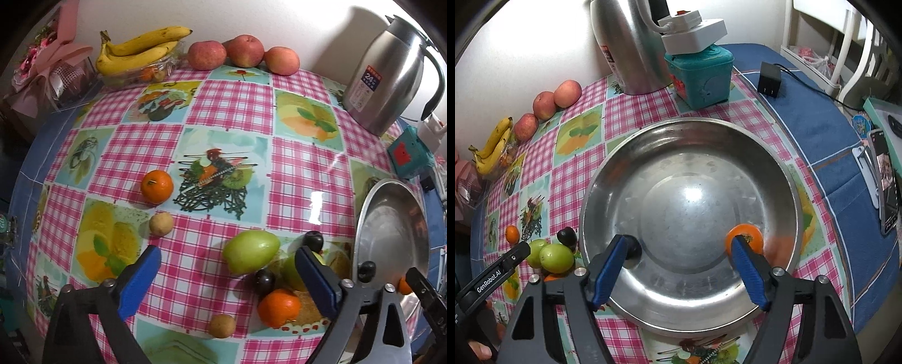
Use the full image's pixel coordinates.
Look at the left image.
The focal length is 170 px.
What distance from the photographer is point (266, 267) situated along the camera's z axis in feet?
0.534

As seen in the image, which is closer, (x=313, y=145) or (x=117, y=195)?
(x=117, y=195)

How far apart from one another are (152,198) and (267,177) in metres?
0.130

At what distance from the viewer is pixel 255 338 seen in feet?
0.440

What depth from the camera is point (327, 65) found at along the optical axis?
0.865 feet

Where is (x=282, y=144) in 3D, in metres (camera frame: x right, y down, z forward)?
(0.075, -0.072, 0.214)

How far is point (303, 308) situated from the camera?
14.5 cm

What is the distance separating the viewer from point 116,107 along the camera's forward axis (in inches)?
9.63

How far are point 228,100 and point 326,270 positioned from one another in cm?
25.6

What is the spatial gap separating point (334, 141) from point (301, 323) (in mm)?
252

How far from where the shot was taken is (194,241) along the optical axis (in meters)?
0.172

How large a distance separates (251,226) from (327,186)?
0.112m

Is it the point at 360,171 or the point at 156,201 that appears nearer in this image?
the point at 156,201

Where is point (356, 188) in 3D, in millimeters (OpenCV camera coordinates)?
(184, -13, 192)

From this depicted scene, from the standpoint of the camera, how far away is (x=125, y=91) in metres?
0.267

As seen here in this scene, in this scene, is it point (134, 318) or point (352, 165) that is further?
point (352, 165)

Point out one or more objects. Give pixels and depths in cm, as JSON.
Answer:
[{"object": "tablecloth", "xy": [234, 104], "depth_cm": 23.6}]

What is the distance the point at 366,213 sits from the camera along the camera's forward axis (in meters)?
0.172
